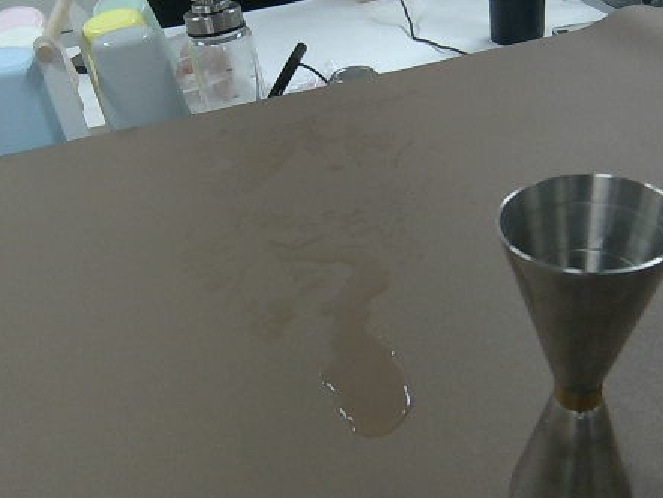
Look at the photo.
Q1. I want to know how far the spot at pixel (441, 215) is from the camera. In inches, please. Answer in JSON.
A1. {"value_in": 16.0}

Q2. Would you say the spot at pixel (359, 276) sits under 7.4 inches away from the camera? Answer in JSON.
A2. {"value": false}

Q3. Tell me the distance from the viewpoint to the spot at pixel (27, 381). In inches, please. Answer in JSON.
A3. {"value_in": 13.3}

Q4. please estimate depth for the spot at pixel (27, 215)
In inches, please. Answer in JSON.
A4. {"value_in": 18.9}

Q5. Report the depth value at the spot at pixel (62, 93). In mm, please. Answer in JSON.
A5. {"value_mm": 591}

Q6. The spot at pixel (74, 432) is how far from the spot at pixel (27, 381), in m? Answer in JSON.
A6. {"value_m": 0.049}

